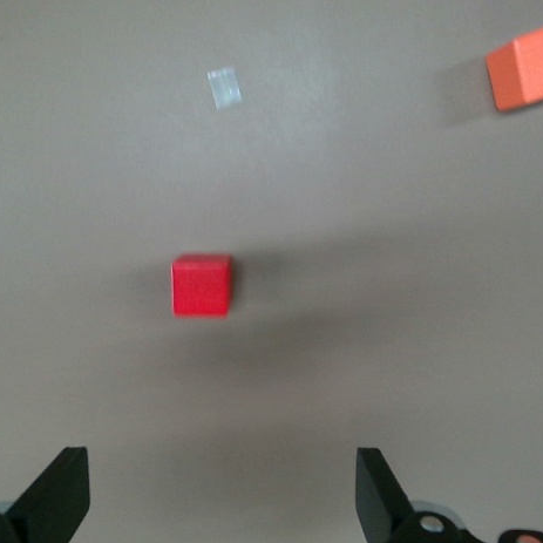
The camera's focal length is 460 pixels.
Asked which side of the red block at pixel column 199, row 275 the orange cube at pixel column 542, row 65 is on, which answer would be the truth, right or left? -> Right.
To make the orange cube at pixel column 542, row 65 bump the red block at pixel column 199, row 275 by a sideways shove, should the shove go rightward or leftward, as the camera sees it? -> Leftward.
